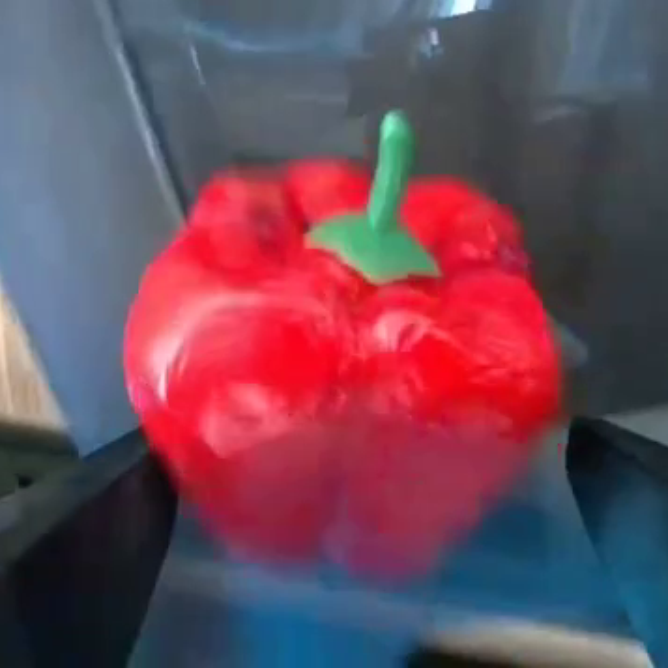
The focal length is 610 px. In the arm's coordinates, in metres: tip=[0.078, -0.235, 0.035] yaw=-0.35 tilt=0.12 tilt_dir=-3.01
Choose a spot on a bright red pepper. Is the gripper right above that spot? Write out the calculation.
Bright red pepper: pixel (345, 377)
Spot straight below the gripper: (379, 443)
Error right in the picture ≈ -0.005 m
Error up in the picture ≈ 0.023 m
Picture right, in the arm's axes = (cos(yaw), sin(yaw)) = (cos(-0.35), sin(-0.35)) = (0.939, -0.343)
Picture up, in the arm's axes = (-sin(yaw), cos(yaw)) = (0.343, 0.939)
Move = error right × picture right + error up × picture up = -0.005 × (0.939, -0.343) + 0.023 × (0.343, 0.939) = (0.003, 0.023) m
New position = tip + move = (0.078, -0.235) + (0.003, 0.023) = (0.081, -0.212) m
Length of the move = √(0.003² + 0.023²) = 0.023 m
Lined up (within 0.02 m)? 0.023 ≥ 0.02, so no
